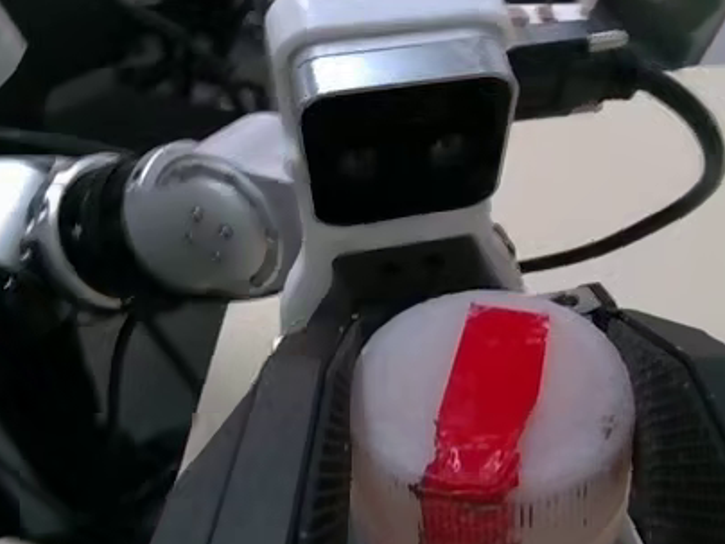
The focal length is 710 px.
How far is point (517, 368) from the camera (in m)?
0.085
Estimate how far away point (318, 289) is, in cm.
17.0
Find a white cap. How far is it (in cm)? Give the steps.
Position in the image: (555, 512)
Endpoints: (354, 445), (630, 445)
Span in the image = 630 - 354 = 276 px
Real span: about 3.2 cm
Distance = focal length * real span / span in the image = 710 * 3.2 / 276 = 8.2 cm
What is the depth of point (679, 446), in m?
0.074
